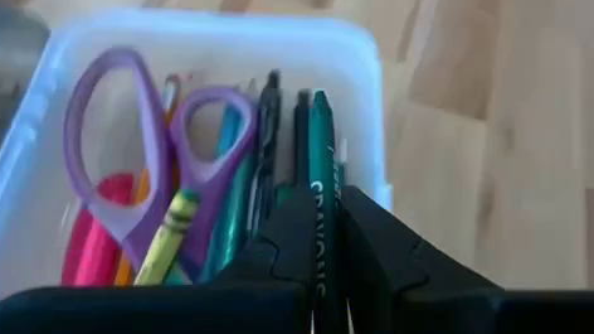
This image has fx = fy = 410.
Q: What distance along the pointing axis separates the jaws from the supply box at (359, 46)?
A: The supply box at (359, 46): 12.3 centimetres.
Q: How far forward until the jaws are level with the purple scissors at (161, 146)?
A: Estimated 5.3 centimetres.
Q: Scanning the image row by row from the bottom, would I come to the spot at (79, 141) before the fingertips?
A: No.
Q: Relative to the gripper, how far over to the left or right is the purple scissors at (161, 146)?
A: 6.3 centimetres left to line up with the purple scissors at (161, 146).
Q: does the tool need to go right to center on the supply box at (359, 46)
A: Yes
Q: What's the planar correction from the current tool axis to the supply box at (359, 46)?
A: To line the gripper up with the supply box at (359, 46) in its own frame, it should move 2.3 centimetres right and 2.7 centimetres up.
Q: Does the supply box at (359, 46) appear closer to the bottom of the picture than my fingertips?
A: No.
